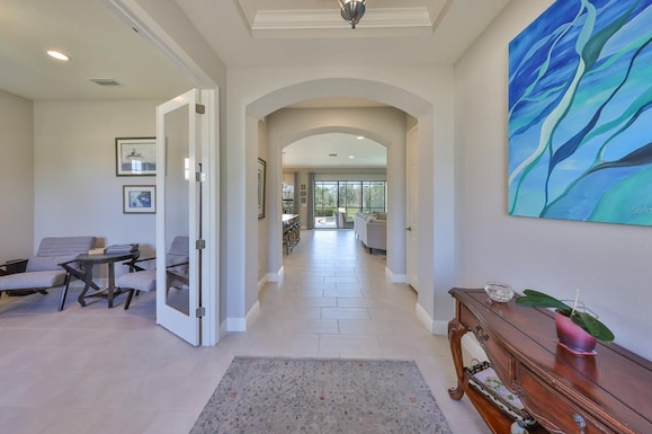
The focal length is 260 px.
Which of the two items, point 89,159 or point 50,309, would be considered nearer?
point 50,309

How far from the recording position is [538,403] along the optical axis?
104 cm

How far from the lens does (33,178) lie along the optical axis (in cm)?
365

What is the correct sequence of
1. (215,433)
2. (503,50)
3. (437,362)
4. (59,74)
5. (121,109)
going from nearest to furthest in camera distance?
(215,433) < (503,50) < (437,362) < (59,74) < (121,109)

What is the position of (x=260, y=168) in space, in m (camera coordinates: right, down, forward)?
(-1.05, -0.77, 4.01)

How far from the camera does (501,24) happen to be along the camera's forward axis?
1.91m

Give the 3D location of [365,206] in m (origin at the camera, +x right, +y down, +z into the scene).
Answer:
(1.84, -0.52, 12.64)

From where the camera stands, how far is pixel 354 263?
5722 millimetres

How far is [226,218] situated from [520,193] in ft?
7.91

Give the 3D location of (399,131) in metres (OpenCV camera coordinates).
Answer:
(1.15, -1.38, 4.18)

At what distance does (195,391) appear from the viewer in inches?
71.1

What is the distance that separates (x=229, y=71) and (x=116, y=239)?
126 inches

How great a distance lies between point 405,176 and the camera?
4237 millimetres

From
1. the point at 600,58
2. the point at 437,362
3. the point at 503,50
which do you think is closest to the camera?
the point at 600,58

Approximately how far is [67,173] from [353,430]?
5052mm

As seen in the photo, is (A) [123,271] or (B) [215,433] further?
(A) [123,271]

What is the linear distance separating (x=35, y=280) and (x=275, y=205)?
3084 millimetres

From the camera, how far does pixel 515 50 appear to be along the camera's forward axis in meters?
1.75

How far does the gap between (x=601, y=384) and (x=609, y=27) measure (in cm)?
143

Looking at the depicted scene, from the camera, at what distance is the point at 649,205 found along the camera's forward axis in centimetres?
105

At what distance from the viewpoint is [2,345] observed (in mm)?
2224

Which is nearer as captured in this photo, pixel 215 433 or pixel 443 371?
pixel 215 433

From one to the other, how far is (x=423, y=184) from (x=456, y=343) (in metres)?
1.63
